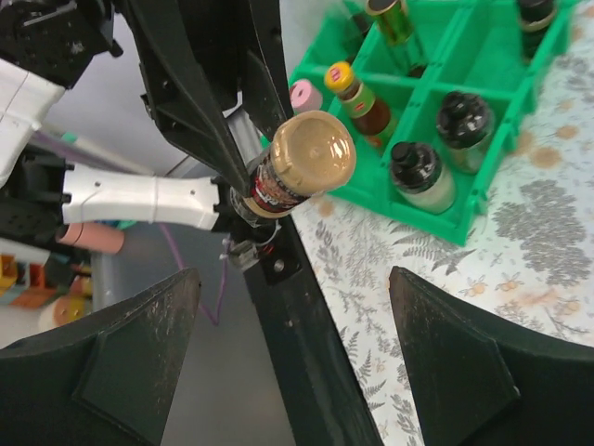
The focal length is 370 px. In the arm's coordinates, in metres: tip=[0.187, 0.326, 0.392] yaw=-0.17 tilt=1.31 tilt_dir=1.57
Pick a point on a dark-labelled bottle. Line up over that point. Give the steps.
Dark-labelled bottle: pixel (368, 111)
Spot straight below the gripper: (460, 342)
Error right in the picture: about -0.042 m
Error up in the picture: about 0.267 m
Picture right, in the arm's axes = (cos(yaw), sin(yaw)) = (cos(-0.17), sin(-0.17)) = (0.986, -0.169)
Picture up, in the arm's axes = (-sin(yaw), cos(yaw)) = (0.169, 0.986)
Move = error right * picture right + error up * picture up = -0.042 * (0.986, -0.169) + 0.267 * (0.169, 0.986) = (0.004, 0.270) m
Target = tip + move = (0.187, 0.326) + (0.004, 0.270) = (0.191, 0.596) m
Length of the move = sqrt(0.004^2 + 0.270^2) = 0.270 m
Lined up to begin with (within 0.02 m)? 0.270 >= 0.02, so no
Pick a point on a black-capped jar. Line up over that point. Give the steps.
Black-capped jar: pixel (465, 116)
Spot straight below the gripper: (460, 342)
Error right in the picture: about 0.063 m
Error up in the picture: about 0.220 m
Picture right, in the arm's axes = (cos(yaw), sin(yaw)) = (cos(-0.17), sin(-0.17)) = (0.986, -0.169)
Picture up, in the arm's axes = (-sin(yaw), cos(yaw)) = (0.169, 0.986)
Move = error right * picture right + error up * picture up = 0.063 * (0.986, -0.169) + 0.220 * (0.169, 0.986) = (0.099, 0.206) m
Target = tip + move = (0.187, 0.326) + (0.099, 0.206) = (0.286, 0.532) m
Length of the move = sqrt(0.099^2 + 0.206^2) = 0.229 m
Lined up to begin with (within 0.02 m)? 0.229 >= 0.02, so no
